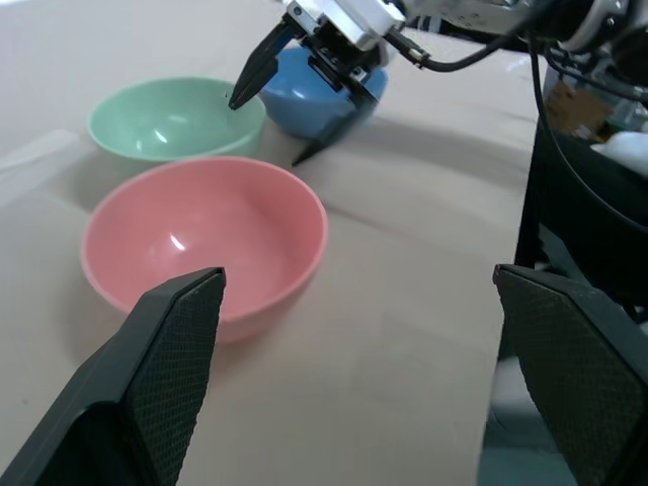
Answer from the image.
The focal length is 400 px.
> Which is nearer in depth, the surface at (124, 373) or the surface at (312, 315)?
The surface at (124, 373)
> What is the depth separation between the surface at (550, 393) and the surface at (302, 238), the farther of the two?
18.5 centimeters
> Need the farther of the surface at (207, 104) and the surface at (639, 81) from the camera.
The surface at (207, 104)
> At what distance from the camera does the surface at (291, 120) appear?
37.3 centimeters
